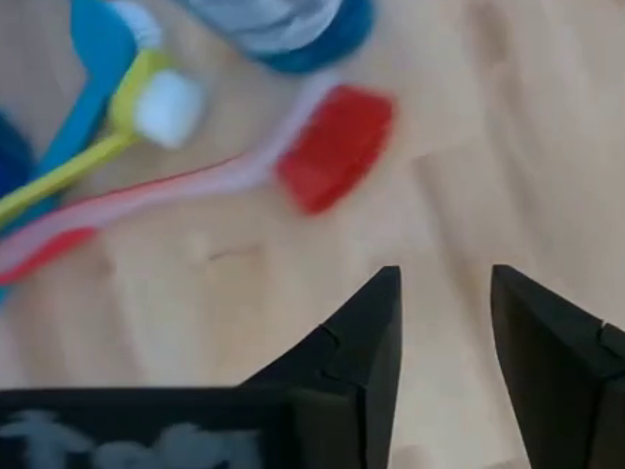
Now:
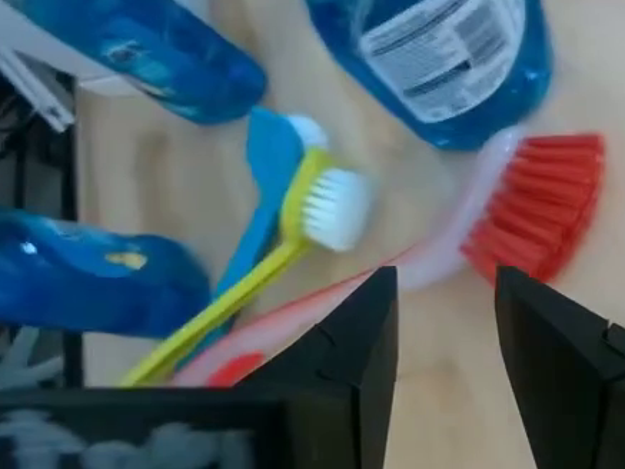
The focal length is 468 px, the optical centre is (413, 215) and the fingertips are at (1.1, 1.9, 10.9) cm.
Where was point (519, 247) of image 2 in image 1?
[316, 173]
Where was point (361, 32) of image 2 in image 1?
out of view
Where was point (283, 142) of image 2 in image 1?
[113, 32]
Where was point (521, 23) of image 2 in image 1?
out of view
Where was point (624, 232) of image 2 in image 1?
[396, 170]
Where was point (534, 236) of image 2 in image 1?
[327, 167]
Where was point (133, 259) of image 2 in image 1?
out of view
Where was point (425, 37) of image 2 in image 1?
out of view
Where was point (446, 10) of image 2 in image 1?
out of view
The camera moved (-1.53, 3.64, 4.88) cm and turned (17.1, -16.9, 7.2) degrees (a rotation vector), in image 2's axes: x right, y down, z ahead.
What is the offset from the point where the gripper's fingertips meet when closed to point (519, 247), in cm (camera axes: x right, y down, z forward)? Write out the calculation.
Same point in image 1: (316, 173)
Lens distortion: small
With the camera's turn undone = (316, 173) rotated by (-17.1, 16.9, -7.2) degrees = (460, 318)
Shift in y = 318 − 247 = 71 px
Pixels from centre = 318 − 215 = 103 px
Depth = (focal length × move down − pixels from centre × move ahead) / shift = (468 × 3.64 − 103 × 4.88) / 71 = (1703.52 − 502.64) / 71 = 1200.88 / 71 = 16.9 cm
Right of the camera = (x − centre x) × depth / focal length = (519 − 413) × 16.9 / 468 = 3.8 cm
Down from the camera = (y − centre y) × depth / focal length = (247 − 215) × 16.9 / 468 = 1.2 cm
From the fingertips = (right, down, depth) − fingertips = (3.8, 1.2, 16.9) − (1.1, 1.9, 10.9) = (2.7, -0.7, 6.0) cm
Between the fingers? no
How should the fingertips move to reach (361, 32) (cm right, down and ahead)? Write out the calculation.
Same point in image 1: out of view, so can't triangulate
Depth by eye ≈ 14.4 cm
Right of the camera = (x − centre x) × depth / focal length = (361 − 413) × 14.4 / 468 = -1.6 cm
Down from the camera = (y − centre y) × depth / focal length = (32 − 215) × 14.4 / 468 = -5.6 cm
From the fingertips = (right, down, depth) − fingertips = (-1.6, -5.6, 14.4) − (1.1, 1.9, 10.9) = (-2.7, -7.5, 3.5) cm
Between the fingers? no
